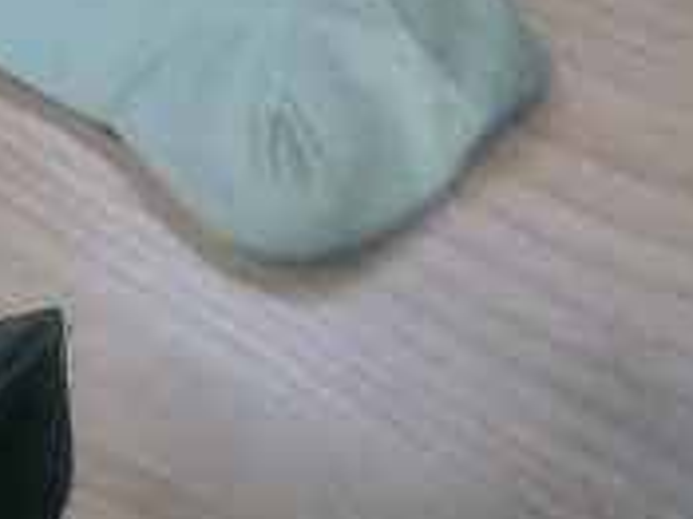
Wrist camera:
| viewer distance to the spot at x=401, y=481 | 130 millimetres |
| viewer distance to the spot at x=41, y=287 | 154 millimetres |
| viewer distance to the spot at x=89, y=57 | 181 millimetres |
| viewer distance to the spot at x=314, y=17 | 174 millimetres |
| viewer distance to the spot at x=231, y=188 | 154 millimetres |
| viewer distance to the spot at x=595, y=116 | 169 millimetres |
